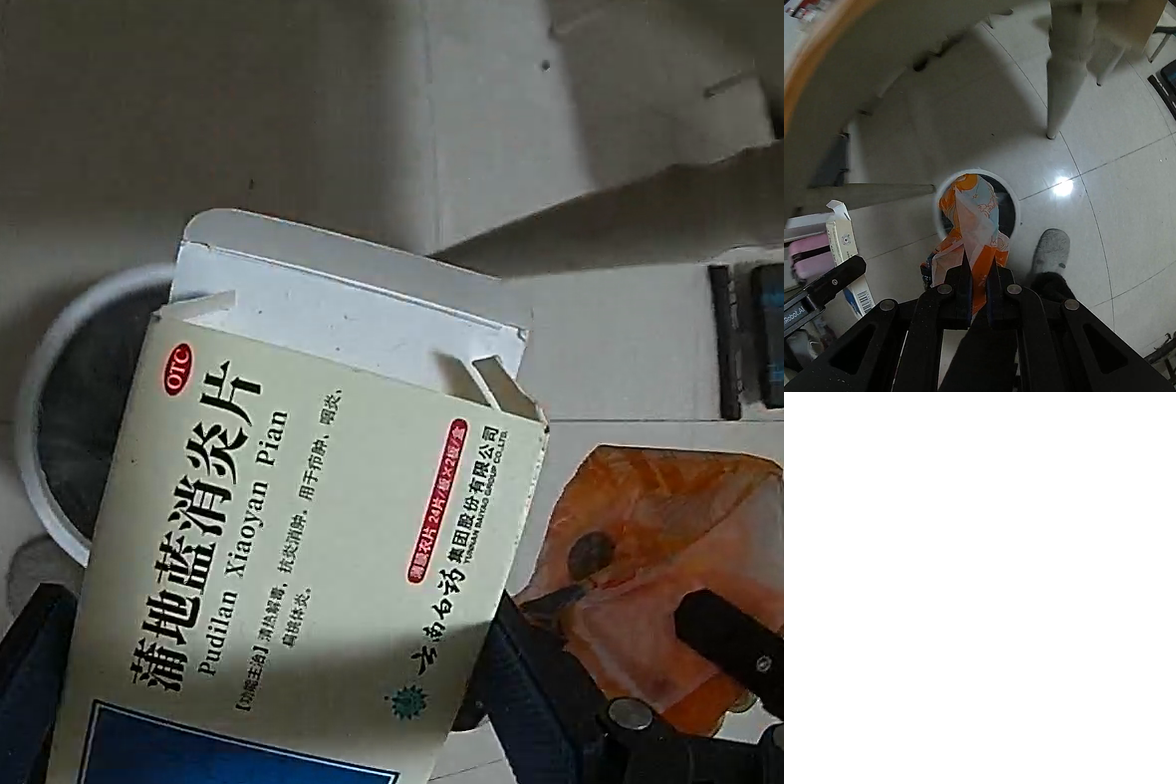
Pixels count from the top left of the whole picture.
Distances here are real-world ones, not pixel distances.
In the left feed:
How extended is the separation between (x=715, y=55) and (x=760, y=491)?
4.609ft

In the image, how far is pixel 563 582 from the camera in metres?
0.180

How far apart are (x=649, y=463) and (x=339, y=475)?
0.428 feet

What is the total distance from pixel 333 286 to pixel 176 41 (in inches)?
27.99

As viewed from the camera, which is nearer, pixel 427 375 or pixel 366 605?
pixel 366 605

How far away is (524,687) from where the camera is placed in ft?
0.285

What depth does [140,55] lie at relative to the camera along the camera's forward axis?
2.061ft

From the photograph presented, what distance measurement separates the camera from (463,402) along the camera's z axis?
0.099m

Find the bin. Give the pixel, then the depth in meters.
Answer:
[65,408], 0.466 meters

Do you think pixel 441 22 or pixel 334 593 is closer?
pixel 334 593

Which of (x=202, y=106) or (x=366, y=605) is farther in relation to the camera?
(x=202, y=106)

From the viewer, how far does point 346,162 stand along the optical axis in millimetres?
739

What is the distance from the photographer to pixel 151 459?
8.8 cm

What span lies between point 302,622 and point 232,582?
0.52 inches

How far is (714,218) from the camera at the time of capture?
13.58 inches

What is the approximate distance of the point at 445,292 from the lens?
5.20 inches

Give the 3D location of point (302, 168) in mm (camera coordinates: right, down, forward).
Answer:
(-101, -275, 716)

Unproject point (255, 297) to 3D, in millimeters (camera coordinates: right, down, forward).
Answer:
(-28, -20, 125)
